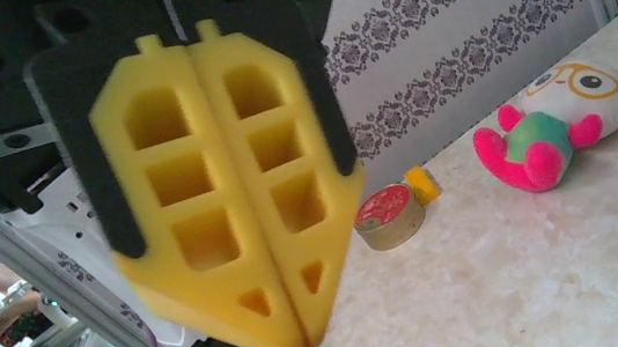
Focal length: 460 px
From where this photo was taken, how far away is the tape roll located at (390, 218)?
24.2 in, roughly.

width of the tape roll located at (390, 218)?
The tape roll located at (390, 218): about 3.6 in.

